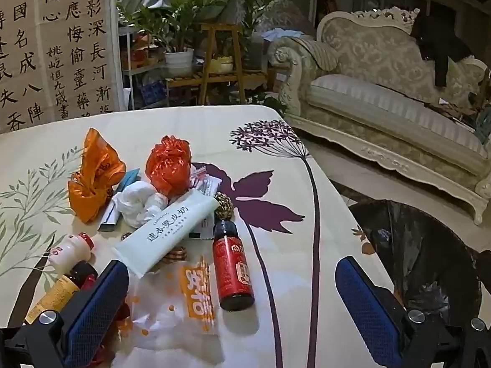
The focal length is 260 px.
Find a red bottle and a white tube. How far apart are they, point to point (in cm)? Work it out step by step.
Red bottle: pixel (232, 270), depth ~ 17.0 cm
White tube: pixel (167, 231), depth ~ 18.8 cm
Difference in the image plane ~ 5.5 cm
Depth difference = 18.8 - 17.0 = 1.8 cm
Total distance = sqrt(difference in the image plane**2 + depth difference**2) = sqrt(5.5**2 + 1.8**2) = 5.8 cm
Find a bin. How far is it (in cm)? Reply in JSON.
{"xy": [419, 258], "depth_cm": 35.5}
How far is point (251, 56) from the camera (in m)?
1.28
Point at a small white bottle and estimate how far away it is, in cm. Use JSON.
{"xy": [71, 249], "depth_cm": 17.2}
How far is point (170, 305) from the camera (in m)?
0.15
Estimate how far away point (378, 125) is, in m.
1.31
